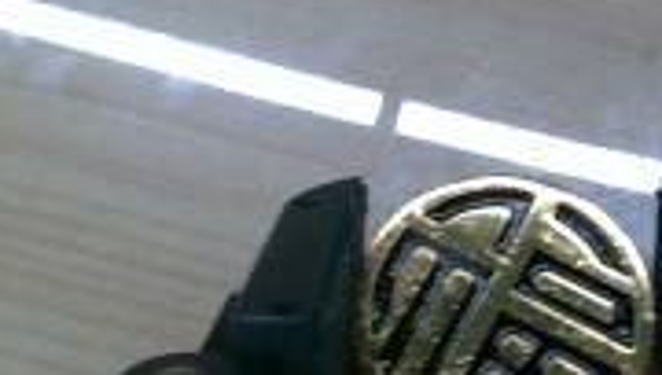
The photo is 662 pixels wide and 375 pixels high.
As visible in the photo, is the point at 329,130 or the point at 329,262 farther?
the point at 329,130

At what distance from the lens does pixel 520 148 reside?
0.123 m

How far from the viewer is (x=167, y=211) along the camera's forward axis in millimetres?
131

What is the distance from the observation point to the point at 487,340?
0.085 m

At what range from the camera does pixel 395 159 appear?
127 millimetres

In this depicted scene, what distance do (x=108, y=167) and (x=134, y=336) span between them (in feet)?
0.094

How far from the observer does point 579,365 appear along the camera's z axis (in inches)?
3.23

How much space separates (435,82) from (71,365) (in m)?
0.071

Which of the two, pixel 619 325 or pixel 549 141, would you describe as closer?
pixel 619 325

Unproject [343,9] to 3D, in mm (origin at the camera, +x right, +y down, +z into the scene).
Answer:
(3, -31, 138)

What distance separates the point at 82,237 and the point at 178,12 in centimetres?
4.2

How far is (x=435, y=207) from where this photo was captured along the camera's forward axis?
3.54 inches

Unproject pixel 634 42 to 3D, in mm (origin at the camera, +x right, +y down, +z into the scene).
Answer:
(50, -24, 126)

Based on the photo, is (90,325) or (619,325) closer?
(619,325)

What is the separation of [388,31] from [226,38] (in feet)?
0.091

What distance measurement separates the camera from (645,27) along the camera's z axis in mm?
126

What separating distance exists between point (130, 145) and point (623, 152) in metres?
0.080

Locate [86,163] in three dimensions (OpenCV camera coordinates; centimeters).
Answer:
(-3.9, -0.4, 13.7)

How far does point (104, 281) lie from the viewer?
12.9 centimetres

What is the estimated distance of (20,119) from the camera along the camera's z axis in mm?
142
